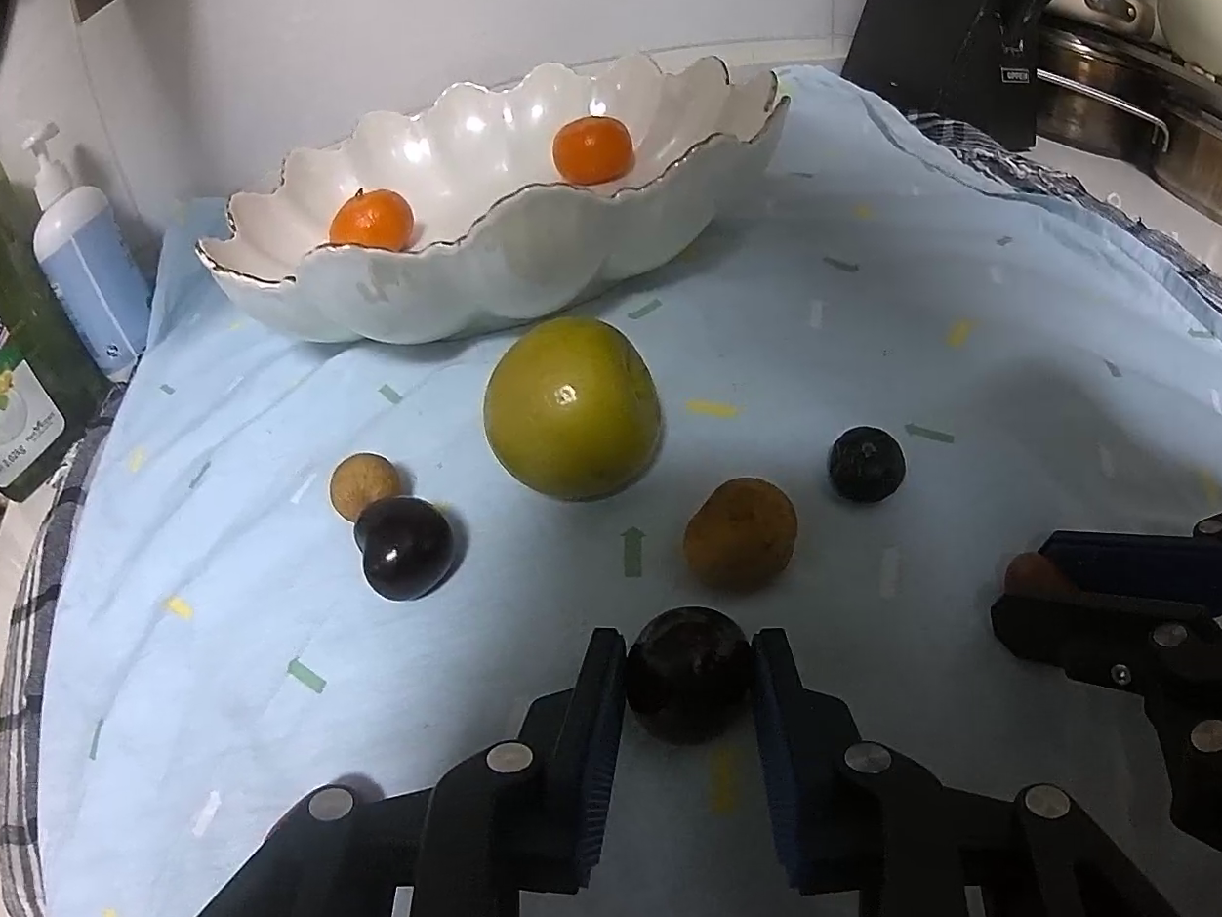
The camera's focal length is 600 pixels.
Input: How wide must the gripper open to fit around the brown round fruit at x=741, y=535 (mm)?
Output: 29
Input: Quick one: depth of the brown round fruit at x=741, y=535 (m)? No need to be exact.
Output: 0.13
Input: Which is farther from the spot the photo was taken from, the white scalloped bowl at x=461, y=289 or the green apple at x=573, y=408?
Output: white scalloped bowl
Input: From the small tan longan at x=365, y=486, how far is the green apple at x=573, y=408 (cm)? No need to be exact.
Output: 7
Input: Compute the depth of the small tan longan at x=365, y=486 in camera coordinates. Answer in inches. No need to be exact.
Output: 6
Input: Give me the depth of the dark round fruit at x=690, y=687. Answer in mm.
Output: 109
